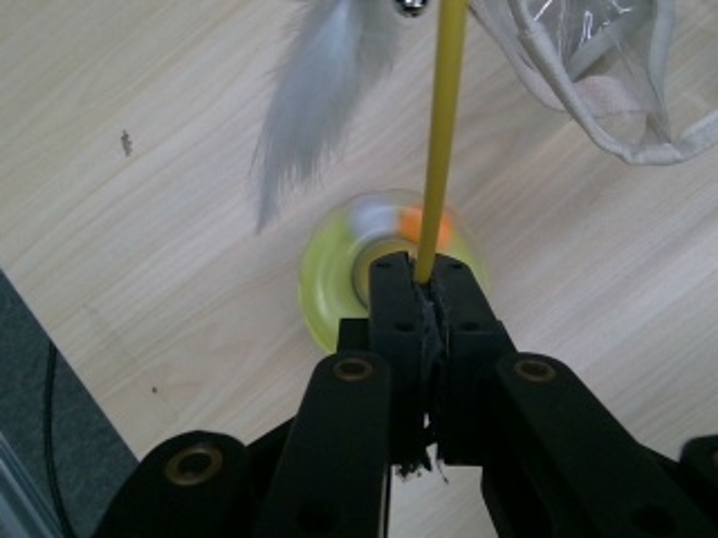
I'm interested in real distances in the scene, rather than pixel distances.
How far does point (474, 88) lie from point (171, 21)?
190mm

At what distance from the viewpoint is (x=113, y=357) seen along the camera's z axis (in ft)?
0.990

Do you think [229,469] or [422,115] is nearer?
[229,469]

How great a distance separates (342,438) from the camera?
60 mm

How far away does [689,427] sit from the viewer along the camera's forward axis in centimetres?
26.9

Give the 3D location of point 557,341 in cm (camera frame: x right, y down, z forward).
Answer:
(11.5, 4.2, 27.7)

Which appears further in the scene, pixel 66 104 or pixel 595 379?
pixel 66 104

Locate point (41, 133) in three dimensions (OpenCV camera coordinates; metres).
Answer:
(-0.199, -0.085, 0.309)

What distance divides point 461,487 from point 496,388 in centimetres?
23.9

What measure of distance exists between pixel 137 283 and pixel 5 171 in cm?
11.3

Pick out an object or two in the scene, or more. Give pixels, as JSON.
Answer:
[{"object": "blurred yellow disc", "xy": [330, 279]}]

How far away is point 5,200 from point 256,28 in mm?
192

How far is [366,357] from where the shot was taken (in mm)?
79

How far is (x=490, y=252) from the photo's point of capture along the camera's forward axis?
0.923 feet

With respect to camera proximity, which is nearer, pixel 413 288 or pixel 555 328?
pixel 413 288

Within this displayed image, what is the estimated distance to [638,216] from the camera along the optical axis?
0.899ft

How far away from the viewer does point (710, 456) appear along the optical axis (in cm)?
5.7

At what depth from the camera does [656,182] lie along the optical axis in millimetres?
273
